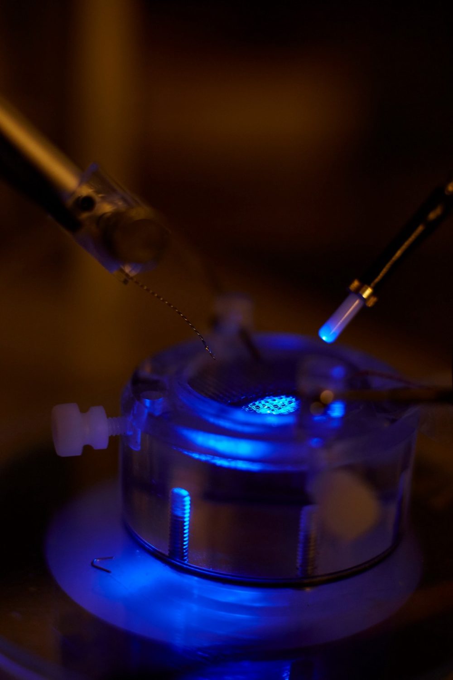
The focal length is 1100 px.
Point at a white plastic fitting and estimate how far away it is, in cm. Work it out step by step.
Pixel: (83, 428)
Opposite edges: (51, 430), (127, 425)
Apparent size = √((127 − 51)² + (430 − 425)²) = 76 px
Actual size ≈ 1.1 cm
Depth = focal length × actual size / apparent size = 1100 × 1.1 / 76 = 15.9 cm
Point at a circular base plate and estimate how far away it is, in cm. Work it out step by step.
Pixel: (206, 599)
Opposite edges: (49, 561), (388, 616)
Apparent size = √((388 − 49)² + (616 − 561)²) = 343 px
Actual size ≈ 4.6 cm
Depth = focal length × actual size / apparent size = 1100 × 4.6 / 343 = 14.8 cm
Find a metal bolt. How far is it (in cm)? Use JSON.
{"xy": [179, 524], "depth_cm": 14.7}
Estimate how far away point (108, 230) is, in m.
0.15
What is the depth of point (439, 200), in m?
0.16
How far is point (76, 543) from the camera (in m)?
0.16
